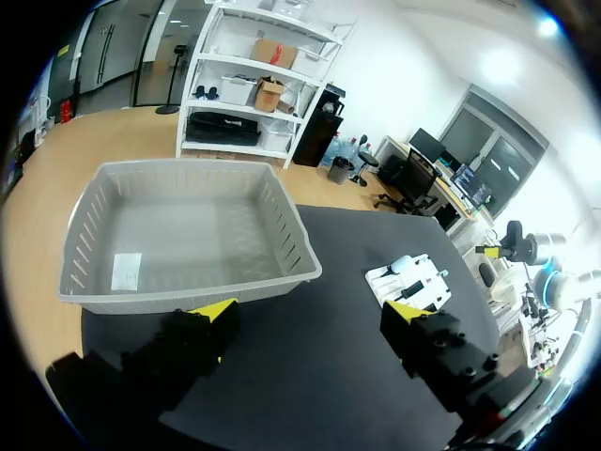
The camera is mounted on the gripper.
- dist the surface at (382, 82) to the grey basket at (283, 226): 2.49 metres
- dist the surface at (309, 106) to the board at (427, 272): 1.69 metres
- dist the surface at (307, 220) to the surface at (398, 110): 2.66 metres
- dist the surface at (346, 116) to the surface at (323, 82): 0.77 metres
